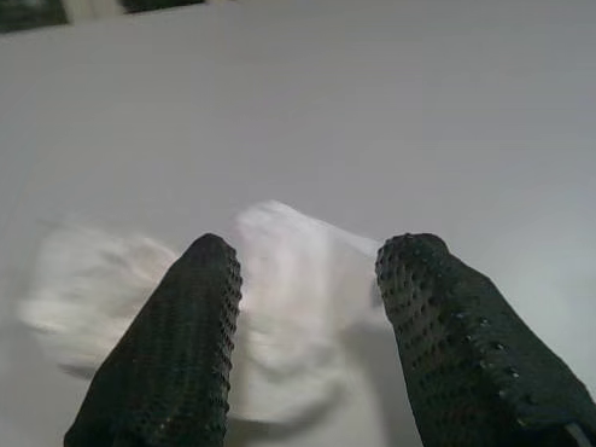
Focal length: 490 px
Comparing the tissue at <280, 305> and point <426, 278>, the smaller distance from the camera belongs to point <426, 278>.
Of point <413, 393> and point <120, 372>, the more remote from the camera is point <413, 393>.
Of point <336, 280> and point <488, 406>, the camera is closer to point <488, 406>.
